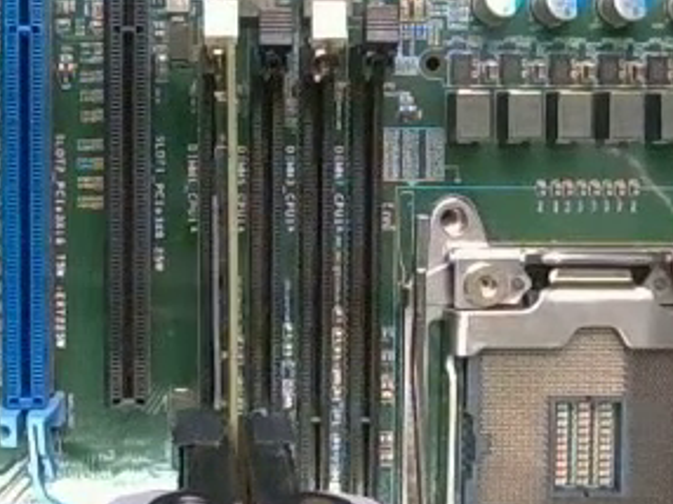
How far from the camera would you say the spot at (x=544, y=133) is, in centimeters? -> 19.8cm
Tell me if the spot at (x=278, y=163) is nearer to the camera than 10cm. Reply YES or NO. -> NO
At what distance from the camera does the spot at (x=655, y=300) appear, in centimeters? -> 20.7cm
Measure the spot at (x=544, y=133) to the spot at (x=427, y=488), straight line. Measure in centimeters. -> 7.8cm
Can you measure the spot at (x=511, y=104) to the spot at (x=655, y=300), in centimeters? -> 5.1cm
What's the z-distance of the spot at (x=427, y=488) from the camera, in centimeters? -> 20.5cm
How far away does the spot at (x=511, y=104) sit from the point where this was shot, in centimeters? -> 19.3cm
